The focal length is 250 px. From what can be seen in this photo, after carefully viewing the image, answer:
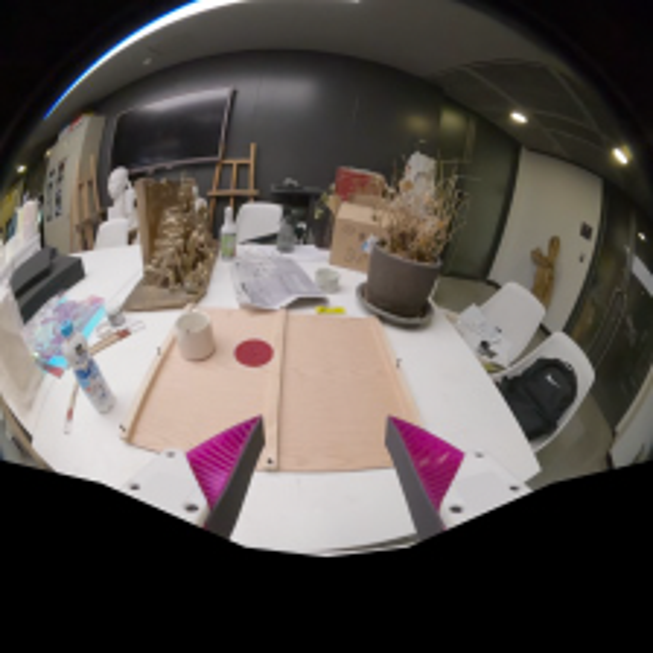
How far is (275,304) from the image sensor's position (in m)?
0.736

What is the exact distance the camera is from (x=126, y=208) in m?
1.764

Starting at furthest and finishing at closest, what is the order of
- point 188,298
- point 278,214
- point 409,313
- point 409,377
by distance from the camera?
1. point 278,214
2. point 409,313
3. point 188,298
4. point 409,377

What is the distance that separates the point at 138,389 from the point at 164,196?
2.368 ft

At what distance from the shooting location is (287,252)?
1.139m

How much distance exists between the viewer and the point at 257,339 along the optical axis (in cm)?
61.2

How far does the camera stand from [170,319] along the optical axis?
0.620 metres

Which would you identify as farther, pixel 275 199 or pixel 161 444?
pixel 275 199

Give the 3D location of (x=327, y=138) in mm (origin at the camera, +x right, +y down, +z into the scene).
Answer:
(-2, -1886, 2063)

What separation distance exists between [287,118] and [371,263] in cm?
223.6

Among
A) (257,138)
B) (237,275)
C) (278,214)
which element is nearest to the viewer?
(237,275)

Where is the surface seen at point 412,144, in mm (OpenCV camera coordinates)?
(939, -2013, 2179)

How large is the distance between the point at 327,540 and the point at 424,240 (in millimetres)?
747

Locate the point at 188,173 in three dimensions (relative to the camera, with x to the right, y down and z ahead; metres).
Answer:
(-1.447, -1.566, 1.972)

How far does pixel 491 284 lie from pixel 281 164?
3633 mm

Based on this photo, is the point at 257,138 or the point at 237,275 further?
the point at 257,138

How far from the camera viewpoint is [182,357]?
514 mm

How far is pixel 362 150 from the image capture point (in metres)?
2.180

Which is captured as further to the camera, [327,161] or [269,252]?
[327,161]

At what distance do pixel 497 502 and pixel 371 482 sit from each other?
0.361 m

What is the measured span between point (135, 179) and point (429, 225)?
298.8 cm

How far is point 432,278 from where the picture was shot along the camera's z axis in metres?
0.708

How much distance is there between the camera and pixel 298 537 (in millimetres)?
262
